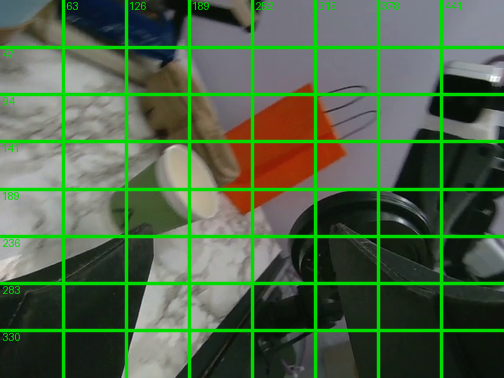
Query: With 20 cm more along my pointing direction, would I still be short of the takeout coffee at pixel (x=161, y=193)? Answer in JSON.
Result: {"answer": false}
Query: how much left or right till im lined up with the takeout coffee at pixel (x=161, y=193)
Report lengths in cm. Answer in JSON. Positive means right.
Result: {"right_cm": -8.7}
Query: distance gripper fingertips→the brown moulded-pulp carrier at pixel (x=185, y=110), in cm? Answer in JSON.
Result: {"answer_cm": 38.1}
